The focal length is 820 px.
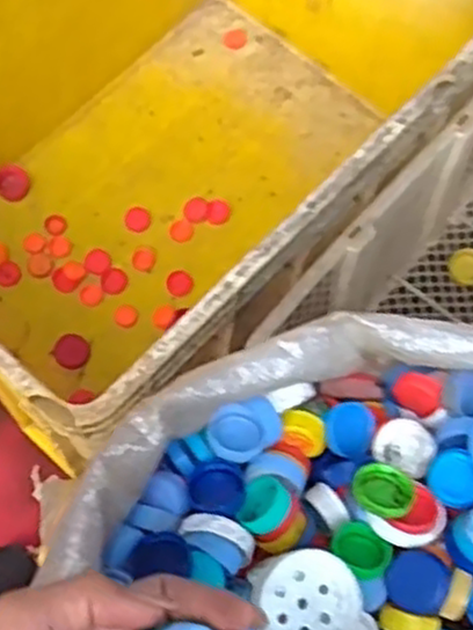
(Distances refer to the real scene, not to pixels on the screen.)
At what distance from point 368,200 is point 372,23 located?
329 millimetres

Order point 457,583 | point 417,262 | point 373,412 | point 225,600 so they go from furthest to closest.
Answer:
point 417,262, point 373,412, point 457,583, point 225,600

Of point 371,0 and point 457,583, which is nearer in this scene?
point 457,583

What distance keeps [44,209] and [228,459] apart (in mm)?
632

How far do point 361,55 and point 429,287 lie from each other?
0.32 m

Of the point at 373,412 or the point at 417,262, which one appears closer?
the point at 373,412

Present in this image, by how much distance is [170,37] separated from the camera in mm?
1099

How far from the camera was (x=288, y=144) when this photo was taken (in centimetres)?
104.9

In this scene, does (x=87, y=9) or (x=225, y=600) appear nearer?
(x=225, y=600)

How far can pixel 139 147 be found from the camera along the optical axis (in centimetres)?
104.3

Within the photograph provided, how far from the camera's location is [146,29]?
106.2 centimetres

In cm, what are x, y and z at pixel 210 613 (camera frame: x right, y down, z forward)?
(-1.1, 12.6, 33.3)

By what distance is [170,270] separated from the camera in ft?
3.17

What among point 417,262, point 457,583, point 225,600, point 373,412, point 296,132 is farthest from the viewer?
point 296,132

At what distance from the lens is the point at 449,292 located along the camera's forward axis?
91.8cm

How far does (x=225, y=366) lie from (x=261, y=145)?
666 millimetres

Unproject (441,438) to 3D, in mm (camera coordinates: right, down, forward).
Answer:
(111, 68, 452)

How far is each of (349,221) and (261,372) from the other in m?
0.36

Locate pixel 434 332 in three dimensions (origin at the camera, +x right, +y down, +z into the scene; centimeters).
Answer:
(10.4, 1.1, 44.6)

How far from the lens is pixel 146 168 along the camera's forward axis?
3.382 ft

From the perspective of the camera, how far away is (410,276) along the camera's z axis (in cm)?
92.0

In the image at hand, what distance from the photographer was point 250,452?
448 millimetres

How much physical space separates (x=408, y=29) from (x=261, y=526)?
715 mm
